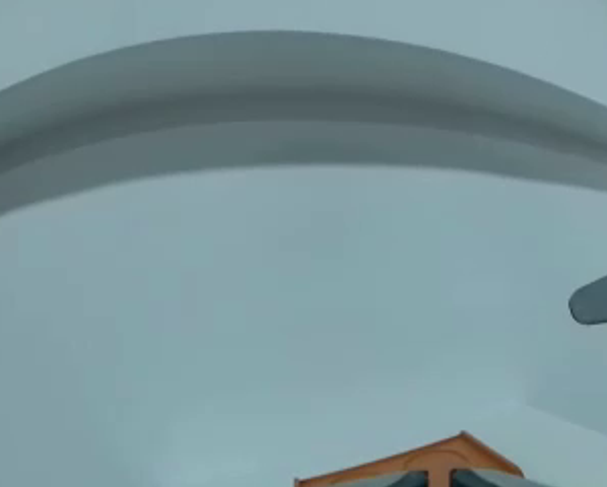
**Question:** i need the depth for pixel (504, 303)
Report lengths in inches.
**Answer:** 20.8 inches

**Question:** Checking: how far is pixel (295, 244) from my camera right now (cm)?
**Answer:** 56.2 centimetres

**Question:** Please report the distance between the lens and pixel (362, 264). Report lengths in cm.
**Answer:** 55.2 centimetres

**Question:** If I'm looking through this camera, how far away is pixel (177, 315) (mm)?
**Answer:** 538 millimetres

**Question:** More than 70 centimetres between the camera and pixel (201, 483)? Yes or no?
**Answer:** no

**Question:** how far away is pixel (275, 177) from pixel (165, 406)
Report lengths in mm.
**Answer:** 432 millimetres

